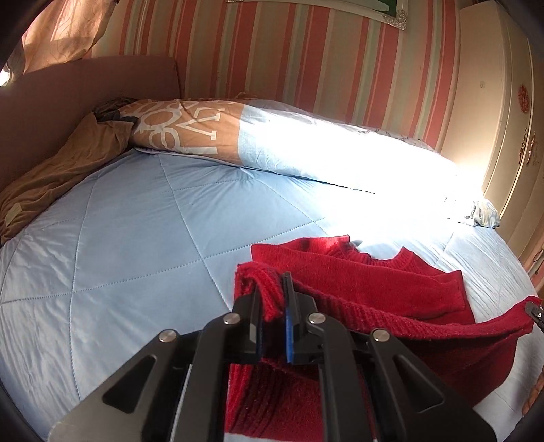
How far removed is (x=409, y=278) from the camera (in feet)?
0.97

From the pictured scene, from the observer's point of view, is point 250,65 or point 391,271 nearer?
point 391,271

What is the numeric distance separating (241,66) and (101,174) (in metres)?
1.26

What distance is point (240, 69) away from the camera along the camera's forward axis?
1234 mm

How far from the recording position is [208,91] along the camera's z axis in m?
1.36

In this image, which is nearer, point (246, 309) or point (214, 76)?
point (246, 309)

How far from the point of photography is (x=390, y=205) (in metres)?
0.57

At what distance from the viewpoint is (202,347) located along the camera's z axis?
0.198 ft

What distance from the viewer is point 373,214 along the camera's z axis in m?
0.52

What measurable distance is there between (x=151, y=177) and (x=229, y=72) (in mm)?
1235

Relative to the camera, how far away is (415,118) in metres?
1.17

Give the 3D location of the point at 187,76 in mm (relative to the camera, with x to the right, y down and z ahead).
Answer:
(-695, -1193, 1292)

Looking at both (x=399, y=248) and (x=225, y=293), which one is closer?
(x=225, y=293)

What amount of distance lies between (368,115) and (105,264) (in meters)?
1.64

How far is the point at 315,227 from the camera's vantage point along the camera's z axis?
435mm

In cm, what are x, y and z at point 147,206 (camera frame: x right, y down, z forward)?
(-28.7, -3.8, 41.8)

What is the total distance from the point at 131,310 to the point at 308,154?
577mm
